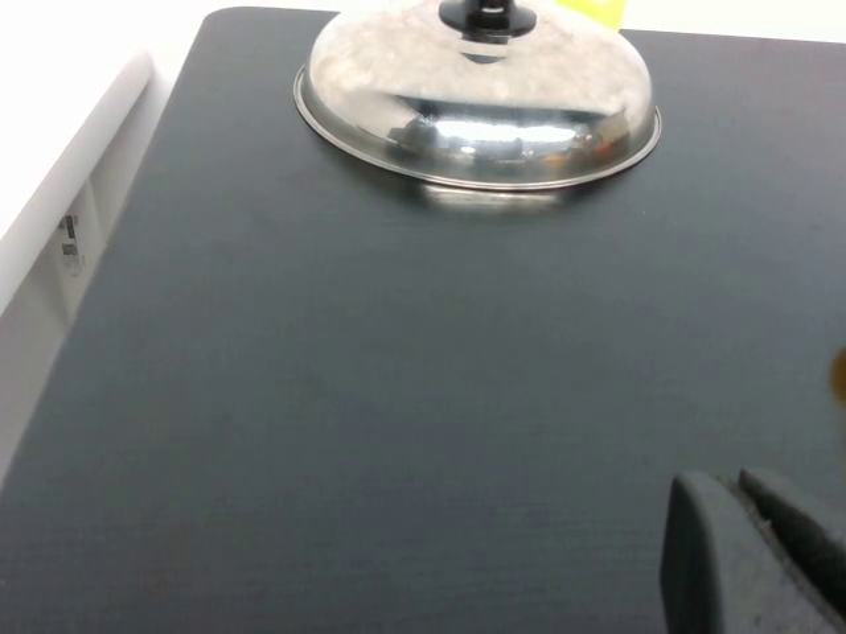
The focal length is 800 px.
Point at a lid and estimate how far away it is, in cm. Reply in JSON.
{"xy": [465, 93], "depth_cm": 40.1}
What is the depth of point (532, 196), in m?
0.390
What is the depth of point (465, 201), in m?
0.382
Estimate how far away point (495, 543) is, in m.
0.234
